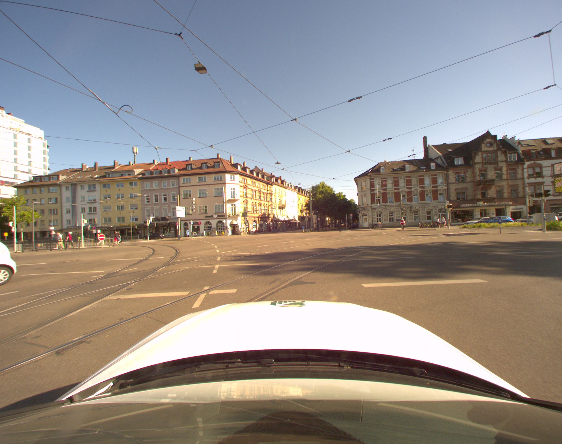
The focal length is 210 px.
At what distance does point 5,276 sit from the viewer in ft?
21.3

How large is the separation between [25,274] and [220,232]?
44801 mm

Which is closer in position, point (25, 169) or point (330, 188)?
point (330, 188)

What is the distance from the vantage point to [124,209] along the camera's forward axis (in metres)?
50.4

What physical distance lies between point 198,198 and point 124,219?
63.1ft

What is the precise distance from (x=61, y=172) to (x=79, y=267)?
7321cm

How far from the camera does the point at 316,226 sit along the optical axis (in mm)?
52912

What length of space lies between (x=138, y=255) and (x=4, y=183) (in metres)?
101

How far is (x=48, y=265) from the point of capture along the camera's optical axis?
10207 mm

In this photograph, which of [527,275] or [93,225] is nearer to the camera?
[527,275]

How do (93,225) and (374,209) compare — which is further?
(93,225)

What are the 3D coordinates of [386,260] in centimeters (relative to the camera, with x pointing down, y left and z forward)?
(147, -385, 796)

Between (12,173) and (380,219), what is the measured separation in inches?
4569

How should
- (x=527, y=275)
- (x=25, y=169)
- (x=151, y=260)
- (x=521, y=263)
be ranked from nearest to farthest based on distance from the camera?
(x=527, y=275)
(x=521, y=263)
(x=151, y=260)
(x=25, y=169)

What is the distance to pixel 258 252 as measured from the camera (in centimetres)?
1168

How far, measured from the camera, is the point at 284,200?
73.8m

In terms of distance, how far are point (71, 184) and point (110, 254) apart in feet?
187

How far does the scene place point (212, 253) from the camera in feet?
39.5

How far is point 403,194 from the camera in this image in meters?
43.7

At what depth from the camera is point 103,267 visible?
884cm

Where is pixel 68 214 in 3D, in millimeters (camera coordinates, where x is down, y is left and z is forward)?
(-1573, 53364, 51948)

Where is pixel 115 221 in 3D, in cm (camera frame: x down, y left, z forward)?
(4, 4076, 5064)

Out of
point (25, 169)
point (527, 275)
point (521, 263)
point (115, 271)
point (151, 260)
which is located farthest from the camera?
point (25, 169)
